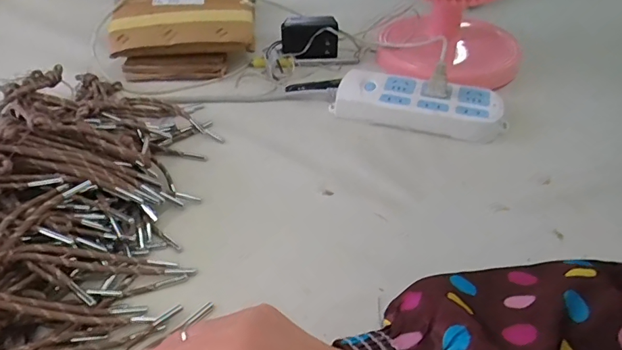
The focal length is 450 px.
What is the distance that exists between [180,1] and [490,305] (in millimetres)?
556

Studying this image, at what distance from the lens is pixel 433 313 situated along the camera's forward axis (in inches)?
9.30

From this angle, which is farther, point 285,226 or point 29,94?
point 29,94

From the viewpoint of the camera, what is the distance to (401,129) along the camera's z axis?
19.80 inches

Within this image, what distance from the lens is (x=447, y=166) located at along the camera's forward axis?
45.4cm

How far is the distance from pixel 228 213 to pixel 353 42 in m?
0.364

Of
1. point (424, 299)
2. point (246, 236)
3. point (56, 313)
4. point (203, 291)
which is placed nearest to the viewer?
point (424, 299)

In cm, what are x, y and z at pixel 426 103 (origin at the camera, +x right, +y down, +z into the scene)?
(12.9, -7.9, 50.1)

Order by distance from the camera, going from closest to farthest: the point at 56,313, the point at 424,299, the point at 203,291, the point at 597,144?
the point at 424,299 → the point at 56,313 → the point at 203,291 → the point at 597,144

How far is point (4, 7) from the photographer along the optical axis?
771 mm

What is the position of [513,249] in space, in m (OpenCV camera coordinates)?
(0.175, 0.064, 0.389)

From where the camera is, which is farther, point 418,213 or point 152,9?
point 152,9

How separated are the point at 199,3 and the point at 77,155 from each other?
1.067 feet

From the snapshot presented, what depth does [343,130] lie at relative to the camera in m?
0.510

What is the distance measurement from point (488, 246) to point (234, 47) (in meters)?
0.395

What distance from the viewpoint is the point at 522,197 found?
42.6 cm

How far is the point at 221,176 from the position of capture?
1.485ft

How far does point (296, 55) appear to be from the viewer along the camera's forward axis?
61.9cm

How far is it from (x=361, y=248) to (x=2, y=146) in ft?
0.991

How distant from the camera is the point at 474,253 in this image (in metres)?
0.387

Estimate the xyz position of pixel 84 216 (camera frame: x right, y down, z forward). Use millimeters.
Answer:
(-188, 35, 375)

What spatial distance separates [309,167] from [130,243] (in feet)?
0.583

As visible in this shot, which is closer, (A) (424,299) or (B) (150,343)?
(A) (424,299)
